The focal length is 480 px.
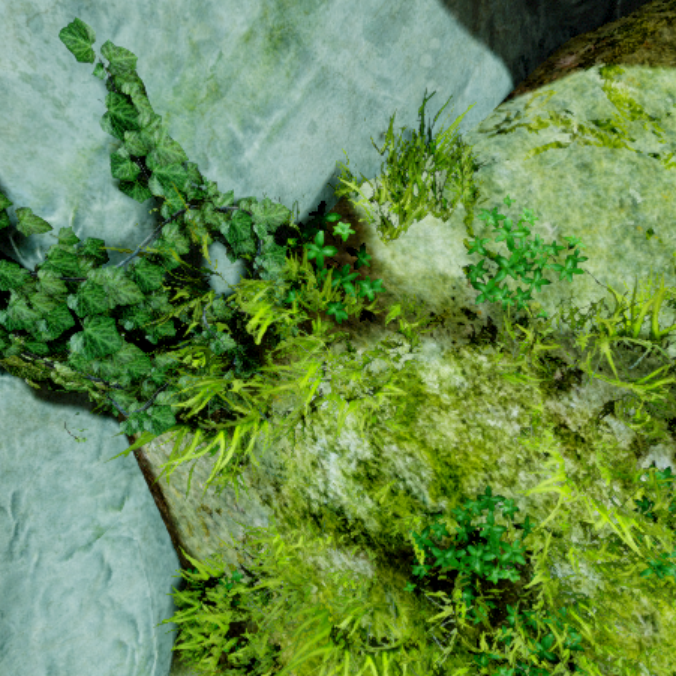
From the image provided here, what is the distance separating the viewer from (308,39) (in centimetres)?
238

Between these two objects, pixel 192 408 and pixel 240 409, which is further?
pixel 192 408

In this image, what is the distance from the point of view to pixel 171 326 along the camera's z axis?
2301 mm

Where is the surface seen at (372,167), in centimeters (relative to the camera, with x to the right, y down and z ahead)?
(19, -95, 283)

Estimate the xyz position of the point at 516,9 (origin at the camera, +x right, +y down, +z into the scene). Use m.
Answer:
(0.99, -1.81, 2.88)

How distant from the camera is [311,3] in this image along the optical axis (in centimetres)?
234

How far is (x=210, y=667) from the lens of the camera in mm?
2823

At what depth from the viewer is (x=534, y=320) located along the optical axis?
2.63 meters

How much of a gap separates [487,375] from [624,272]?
34.7 inches

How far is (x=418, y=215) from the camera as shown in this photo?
2.55 meters

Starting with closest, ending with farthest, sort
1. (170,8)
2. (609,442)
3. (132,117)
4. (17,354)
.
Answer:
(17,354) < (132,117) < (170,8) < (609,442)

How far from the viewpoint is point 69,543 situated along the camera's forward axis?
8.99ft

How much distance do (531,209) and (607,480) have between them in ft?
4.69

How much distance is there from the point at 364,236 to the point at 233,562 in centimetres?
227

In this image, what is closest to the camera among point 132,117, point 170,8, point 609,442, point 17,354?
point 17,354

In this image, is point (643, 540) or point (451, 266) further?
point (451, 266)

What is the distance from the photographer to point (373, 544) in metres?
2.71

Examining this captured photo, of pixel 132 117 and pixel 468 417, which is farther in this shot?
pixel 468 417

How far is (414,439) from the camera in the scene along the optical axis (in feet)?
8.65

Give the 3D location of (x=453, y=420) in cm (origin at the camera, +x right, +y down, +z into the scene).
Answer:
(63, 47, 262)

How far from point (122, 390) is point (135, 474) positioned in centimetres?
109

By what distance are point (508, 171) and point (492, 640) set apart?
2.45 meters

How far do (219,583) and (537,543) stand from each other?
2026 millimetres
